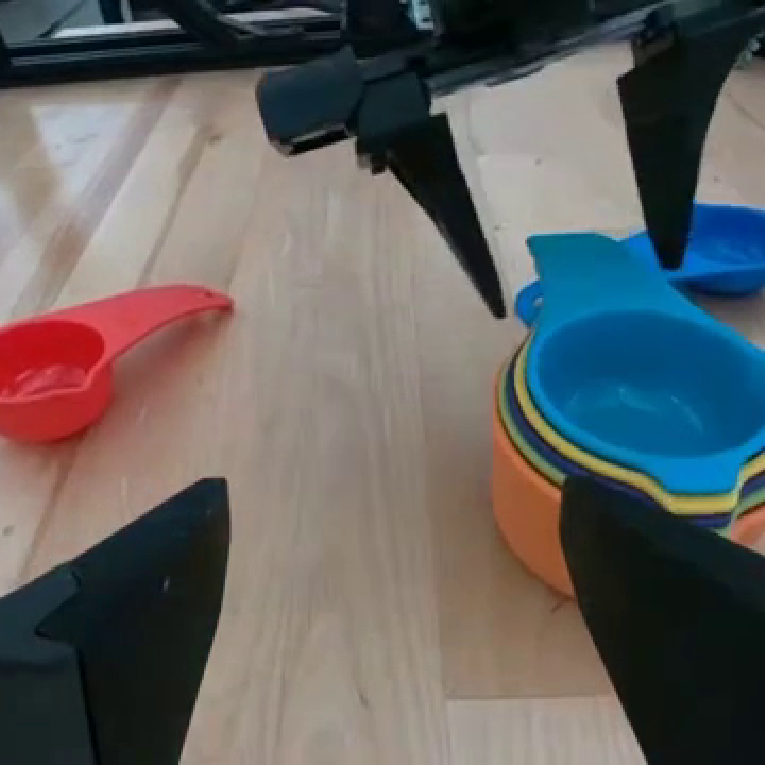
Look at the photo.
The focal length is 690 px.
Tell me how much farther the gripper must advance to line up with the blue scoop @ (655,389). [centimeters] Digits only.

10.1

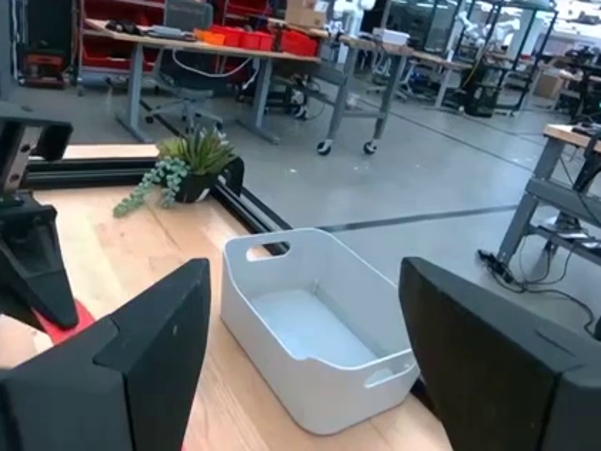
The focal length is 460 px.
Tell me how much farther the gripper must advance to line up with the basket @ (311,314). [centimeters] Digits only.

33.5

